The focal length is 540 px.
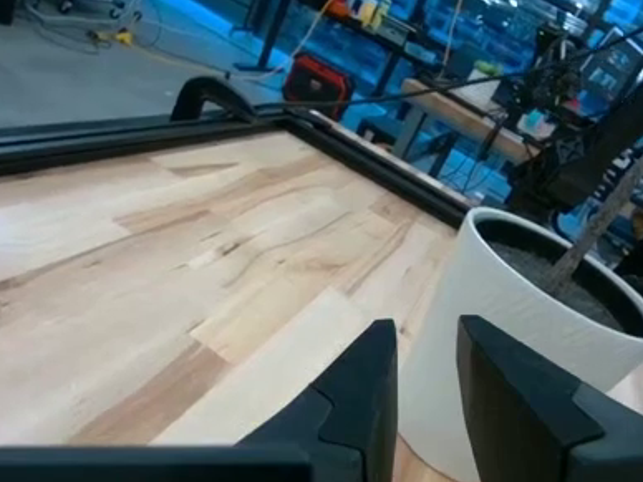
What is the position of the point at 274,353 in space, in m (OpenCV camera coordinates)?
(-0.030, 0.075, 0.359)

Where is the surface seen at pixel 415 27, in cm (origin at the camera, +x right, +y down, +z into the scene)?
(61.9, -140.1, 347.9)

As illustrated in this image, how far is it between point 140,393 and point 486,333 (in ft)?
0.797

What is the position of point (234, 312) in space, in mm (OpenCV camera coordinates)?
(-59, 50, 383)

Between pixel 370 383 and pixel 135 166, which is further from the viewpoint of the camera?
pixel 135 166

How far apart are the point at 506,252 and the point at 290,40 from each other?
12.345 ft

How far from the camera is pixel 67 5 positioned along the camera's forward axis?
3.618 metres

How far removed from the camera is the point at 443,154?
8.218 ft

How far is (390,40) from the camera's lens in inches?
137.85

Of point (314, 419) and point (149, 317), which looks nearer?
point (314, 419)

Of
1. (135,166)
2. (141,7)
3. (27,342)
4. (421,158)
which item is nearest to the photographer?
(27,342)

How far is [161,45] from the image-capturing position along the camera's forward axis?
12.917ft

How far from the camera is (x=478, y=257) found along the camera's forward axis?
278 mm

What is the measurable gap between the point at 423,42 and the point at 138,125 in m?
3.241

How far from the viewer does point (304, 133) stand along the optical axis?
79.5 cm

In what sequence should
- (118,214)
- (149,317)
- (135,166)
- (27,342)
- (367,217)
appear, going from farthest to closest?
(367,217), (135,166), (118,214), (149,317), (27,342)

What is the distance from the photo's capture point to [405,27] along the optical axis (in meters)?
3.472

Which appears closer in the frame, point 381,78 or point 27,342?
point 27,342

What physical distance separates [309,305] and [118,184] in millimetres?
192

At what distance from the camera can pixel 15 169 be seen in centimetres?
42.1

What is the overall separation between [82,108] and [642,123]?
256.3 centimetres

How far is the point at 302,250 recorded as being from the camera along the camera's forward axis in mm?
497

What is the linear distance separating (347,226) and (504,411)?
1.693 feet
